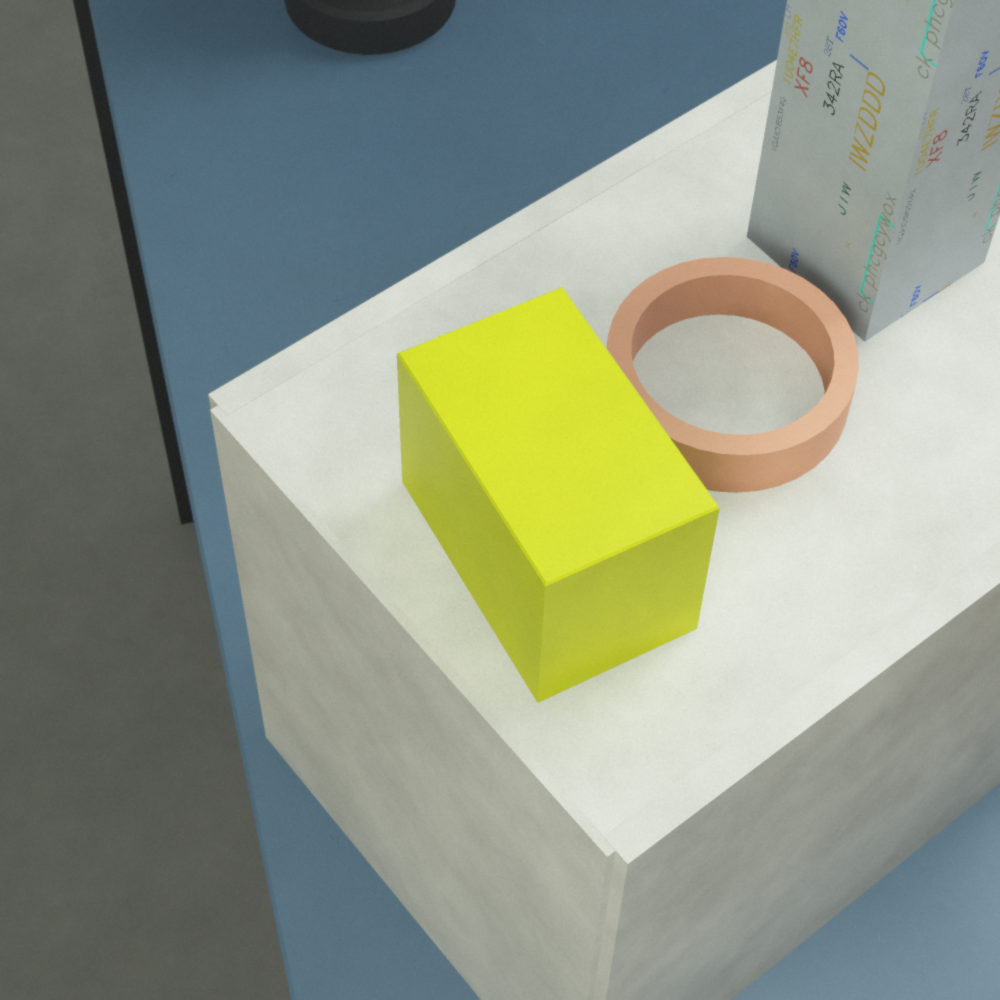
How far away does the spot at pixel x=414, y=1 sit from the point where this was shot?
1.233 meters

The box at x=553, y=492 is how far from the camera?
0.657 meters

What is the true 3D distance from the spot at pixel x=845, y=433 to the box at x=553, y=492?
0.161 meters

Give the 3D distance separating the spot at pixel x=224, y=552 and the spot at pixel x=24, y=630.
0.876 meters

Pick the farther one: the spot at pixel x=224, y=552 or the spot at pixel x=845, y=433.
the spot at pixel x=224, y=552

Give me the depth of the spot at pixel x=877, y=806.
0.847 meters

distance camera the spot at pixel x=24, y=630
1.870 meters

